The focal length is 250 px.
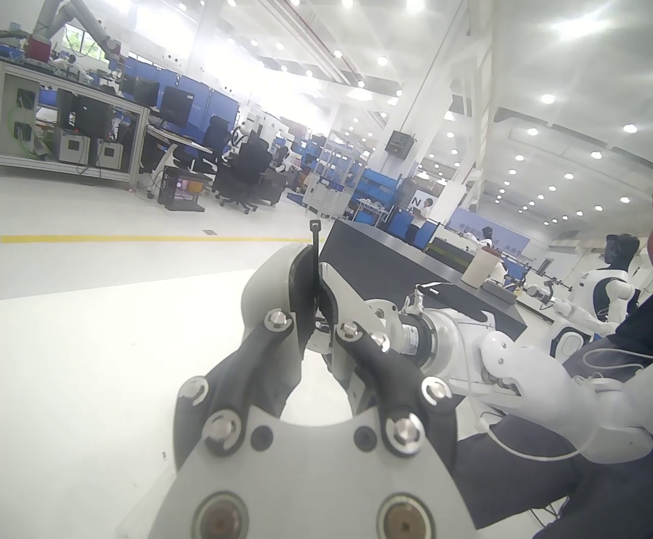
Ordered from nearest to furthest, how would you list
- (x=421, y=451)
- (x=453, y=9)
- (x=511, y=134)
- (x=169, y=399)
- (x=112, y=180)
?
(x=421, y=451)
(x=169, y=399)
(x=112, y=180)
(x=453, y=9)
(x=511, y=134)

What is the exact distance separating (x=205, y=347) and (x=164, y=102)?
13.205 feet

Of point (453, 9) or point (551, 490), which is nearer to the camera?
point (551, 490)

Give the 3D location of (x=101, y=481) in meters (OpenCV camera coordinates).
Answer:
(-0.218, 0.214, 0.221)

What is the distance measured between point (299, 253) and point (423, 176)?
26.648 feet

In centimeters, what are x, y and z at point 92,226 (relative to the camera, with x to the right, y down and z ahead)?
(-189.8, -36.2, 196.2)

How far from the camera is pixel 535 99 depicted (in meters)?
4.741

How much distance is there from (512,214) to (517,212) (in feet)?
0.417

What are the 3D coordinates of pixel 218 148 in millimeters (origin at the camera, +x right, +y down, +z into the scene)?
(-1575, -1905, 3798)

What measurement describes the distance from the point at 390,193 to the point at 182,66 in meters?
5.652

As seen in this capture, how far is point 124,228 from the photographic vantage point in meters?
2.129

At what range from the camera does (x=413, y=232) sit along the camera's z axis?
5718 millimetres

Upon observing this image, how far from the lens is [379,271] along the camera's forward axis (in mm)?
1099

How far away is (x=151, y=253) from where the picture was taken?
6.465ft

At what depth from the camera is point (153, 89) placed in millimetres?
2668

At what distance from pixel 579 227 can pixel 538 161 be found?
2.443 meters

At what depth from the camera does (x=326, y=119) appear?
726.3 centimetres

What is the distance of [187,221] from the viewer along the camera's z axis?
2833 mm

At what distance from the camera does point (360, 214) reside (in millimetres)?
5601

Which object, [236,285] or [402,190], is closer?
[236,285]

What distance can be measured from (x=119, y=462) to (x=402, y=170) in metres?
5.879

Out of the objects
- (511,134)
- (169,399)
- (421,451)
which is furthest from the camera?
(511,134)
